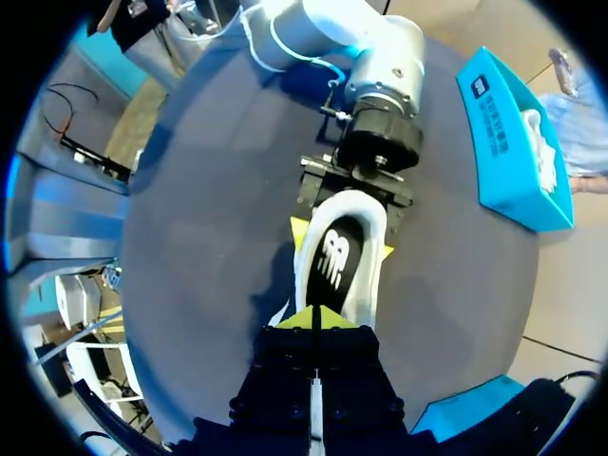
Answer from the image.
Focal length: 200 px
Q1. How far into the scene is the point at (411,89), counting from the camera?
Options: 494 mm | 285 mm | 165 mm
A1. 165 mm

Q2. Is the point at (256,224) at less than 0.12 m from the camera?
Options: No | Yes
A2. No

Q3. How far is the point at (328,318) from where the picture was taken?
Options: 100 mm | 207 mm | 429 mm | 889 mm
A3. 100 mm

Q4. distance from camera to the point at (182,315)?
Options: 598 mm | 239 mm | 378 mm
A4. 239 mm

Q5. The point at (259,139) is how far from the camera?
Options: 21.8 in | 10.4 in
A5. 10.4 in

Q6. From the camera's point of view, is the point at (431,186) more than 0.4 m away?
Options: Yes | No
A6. No

